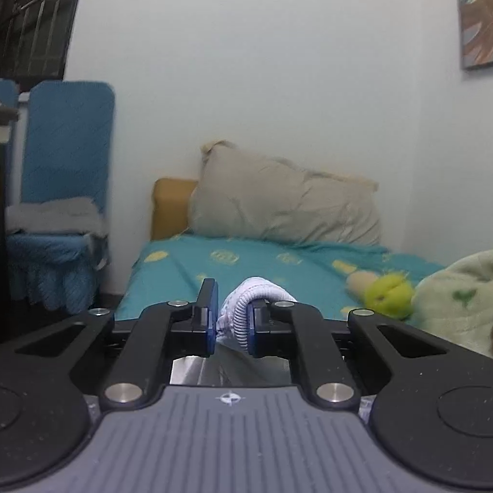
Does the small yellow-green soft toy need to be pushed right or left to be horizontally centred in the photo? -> Left
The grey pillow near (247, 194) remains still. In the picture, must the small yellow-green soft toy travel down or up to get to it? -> Up
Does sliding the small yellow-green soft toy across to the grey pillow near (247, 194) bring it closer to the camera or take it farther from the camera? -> Farther
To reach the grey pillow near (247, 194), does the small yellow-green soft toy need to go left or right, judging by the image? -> Left
